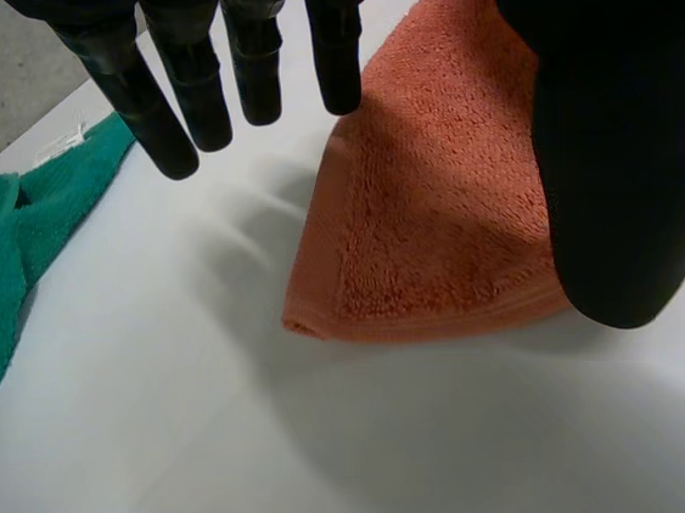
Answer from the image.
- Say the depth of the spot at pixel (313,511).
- 12.8 centimetres
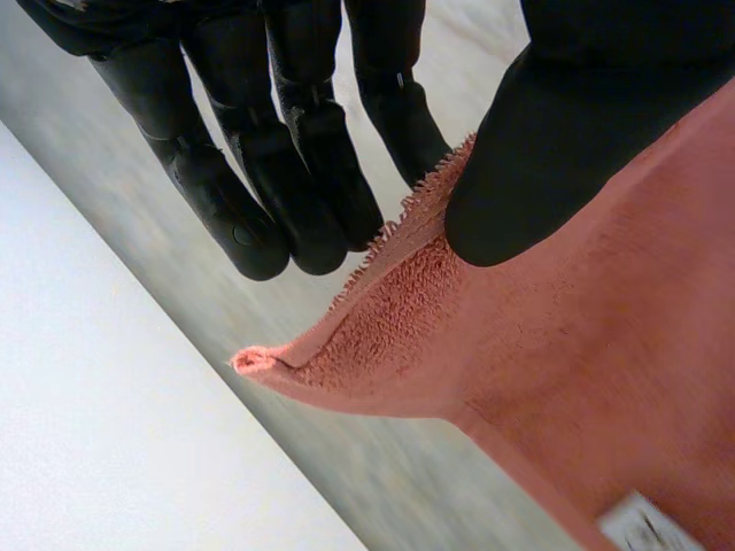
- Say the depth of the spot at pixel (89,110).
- 63.6 centimetres
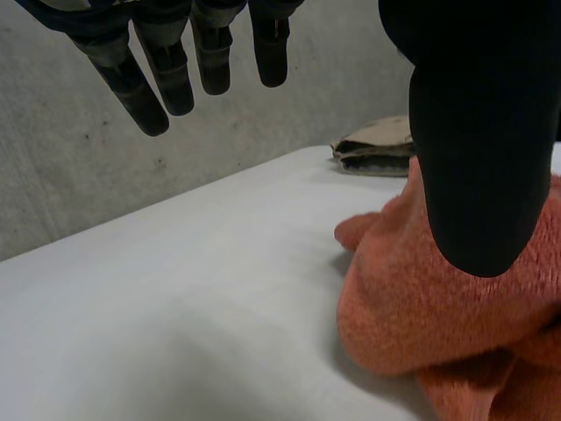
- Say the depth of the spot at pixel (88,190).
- 59.3 centimetres
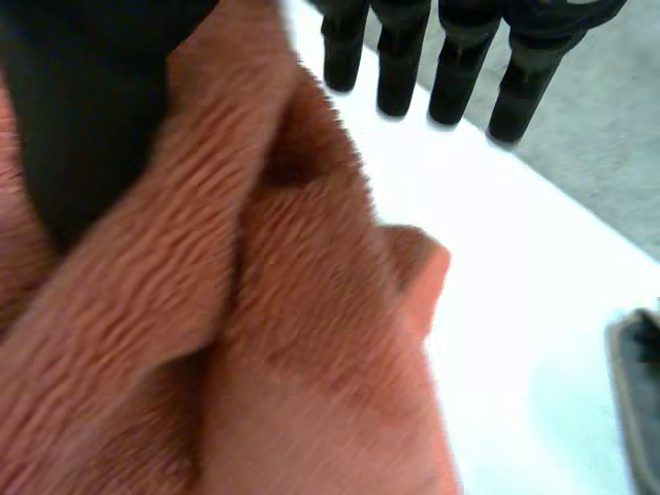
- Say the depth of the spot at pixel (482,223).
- 31.4 centimetres
